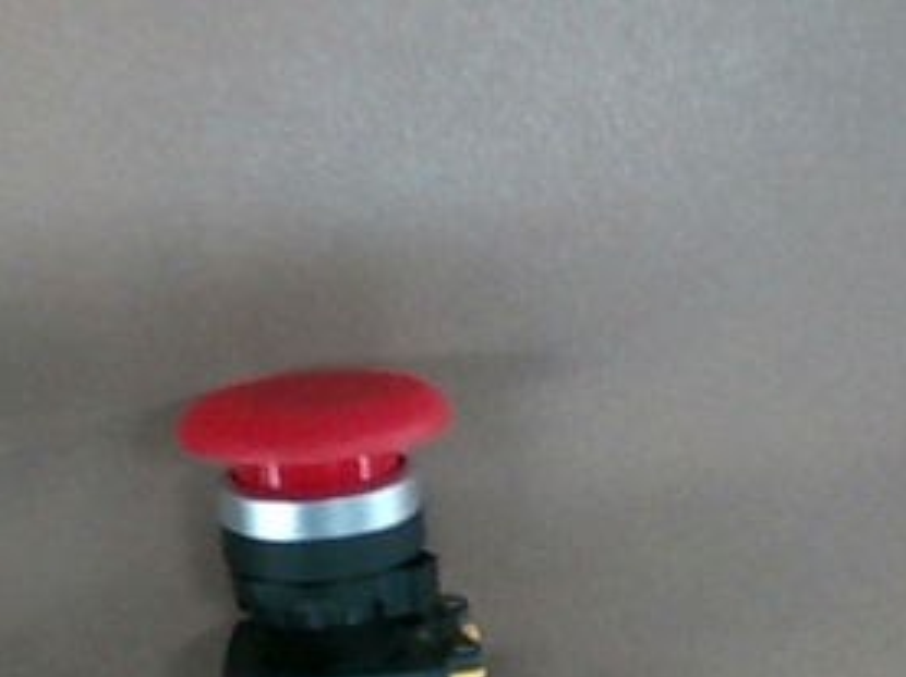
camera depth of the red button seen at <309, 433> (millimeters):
178
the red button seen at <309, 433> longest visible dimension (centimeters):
3.6
